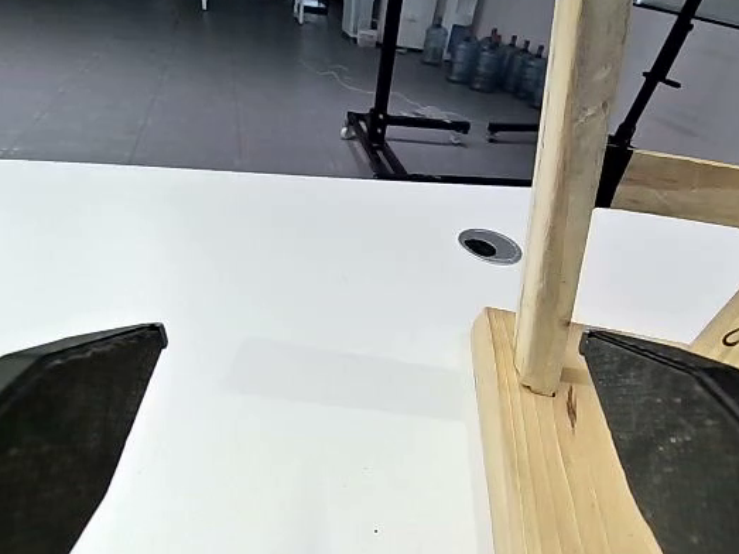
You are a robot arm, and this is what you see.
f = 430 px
the point at (158,339) or the point at (75,482) nearer to camera
Reply in plain English.
The point at (75,482) is in front.

From this vantage point, how far off is the point at (731,175)? Reply in plain English.
About 18cm from the camera.

Could you estimate how far the point at (262,199) is from the camera? Reply in plain English.
Roughly 39cm from the viewpoint.

Let me know the depth of the point at (113,451). Reply in plain English.
The camera is 8cm from the point at (113,451).

Along the viewing direction, how far away is the point at (416,496)? Reply in plain English.
The camera is 19cm from the point at (416,496).

